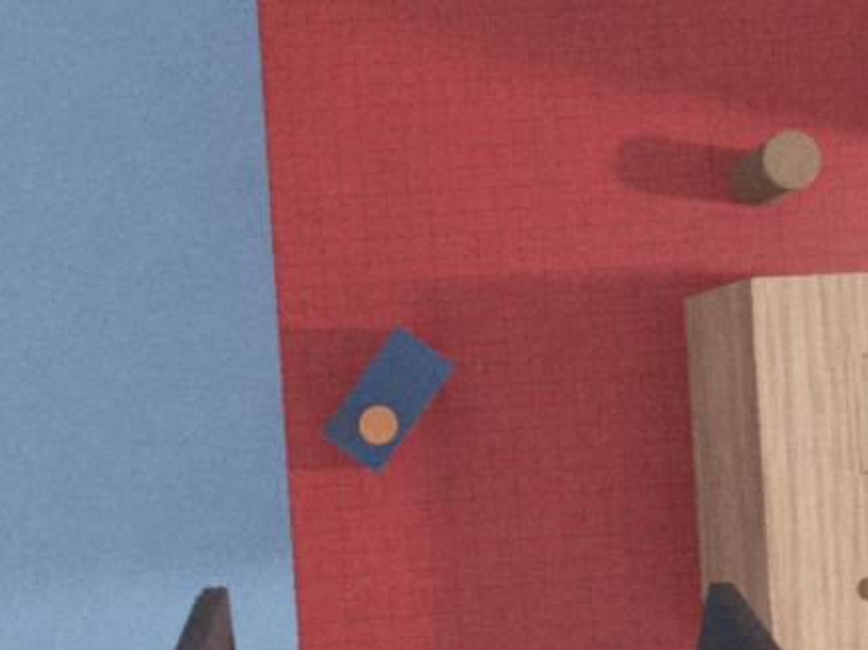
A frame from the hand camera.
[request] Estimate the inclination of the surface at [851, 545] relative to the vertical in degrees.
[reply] 90 deg
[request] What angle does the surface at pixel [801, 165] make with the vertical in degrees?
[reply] 90 deg
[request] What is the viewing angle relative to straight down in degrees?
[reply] 7 deg
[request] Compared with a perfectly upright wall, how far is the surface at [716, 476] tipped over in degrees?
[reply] 0 deg
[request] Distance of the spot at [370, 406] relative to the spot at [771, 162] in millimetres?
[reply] 233 mm
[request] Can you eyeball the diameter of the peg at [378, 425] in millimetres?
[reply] 17 mm
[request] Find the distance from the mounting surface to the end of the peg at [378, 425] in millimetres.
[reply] 16 mm
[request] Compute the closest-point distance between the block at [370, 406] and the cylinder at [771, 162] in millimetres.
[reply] 182 mm
